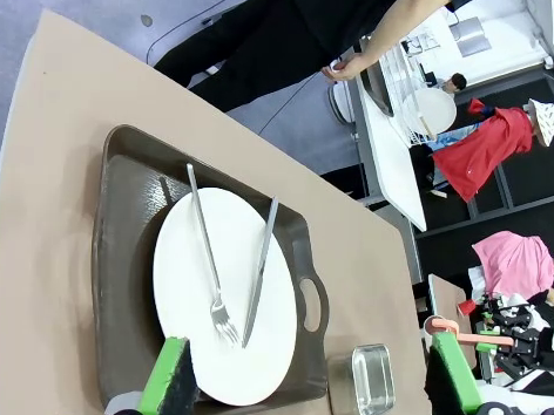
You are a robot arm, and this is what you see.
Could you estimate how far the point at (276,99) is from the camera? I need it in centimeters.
The point at (276,99) sits about 283 cm away.
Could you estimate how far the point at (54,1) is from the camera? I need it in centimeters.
The point at (54,1) sits about 141 cm away.
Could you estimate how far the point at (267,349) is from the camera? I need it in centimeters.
The point at (267,349) sits about 51 cm away.
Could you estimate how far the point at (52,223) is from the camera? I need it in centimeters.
The point at (52,223) sits about 34 cm away.
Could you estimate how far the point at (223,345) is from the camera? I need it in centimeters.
The point at (223,345) sits about 46 cm away.
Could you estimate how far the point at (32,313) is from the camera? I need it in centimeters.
The point at (32,313) sits about 30 cm away.
